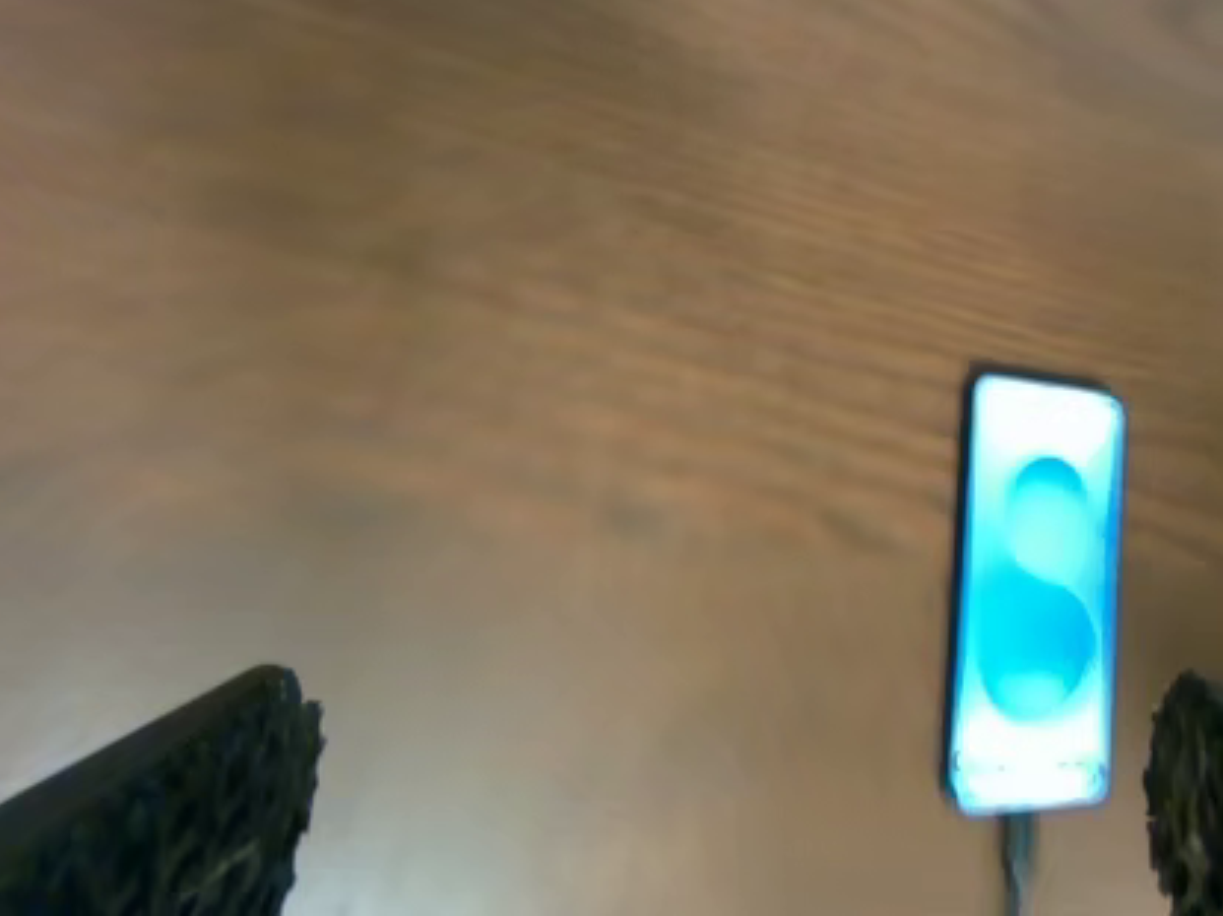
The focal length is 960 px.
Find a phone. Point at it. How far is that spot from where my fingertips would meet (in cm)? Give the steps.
Where the fingertips would meet: pixel (730, 726), depth ≈ 9.5 cm
Phone: pixel (1044, 424), depth ≈ 36.4 cm
Forward = object depth − fingertip depth = 36.4 − 9.5 = 26.9 cm
Right of the fingertips ≈ 11.6 cm
Down from the fingertips ≈ -1.9 cm
Total distance = √(forward² + right² + down²) = √(26.9² + 11.6² + (-1.9)²) = 29.4 cm
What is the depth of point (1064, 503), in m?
0.366
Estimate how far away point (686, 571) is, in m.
0.305
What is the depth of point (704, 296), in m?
0.313
